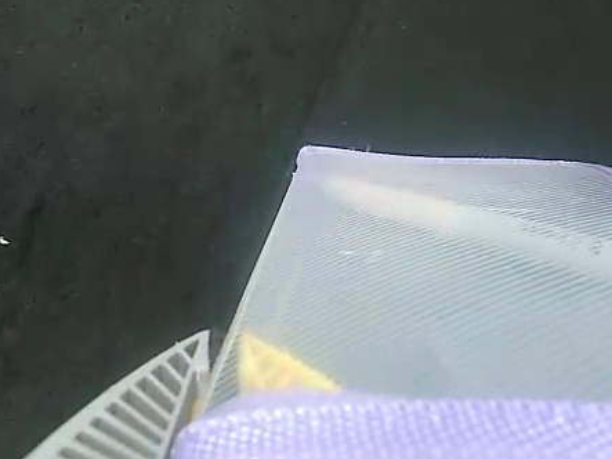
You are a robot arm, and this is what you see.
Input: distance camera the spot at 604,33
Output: 25.6 centimetres or so.
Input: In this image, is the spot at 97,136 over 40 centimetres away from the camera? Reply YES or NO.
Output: NO.
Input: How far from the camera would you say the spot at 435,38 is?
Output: The spot at 435,38 sits about 24.8 centimetres away.
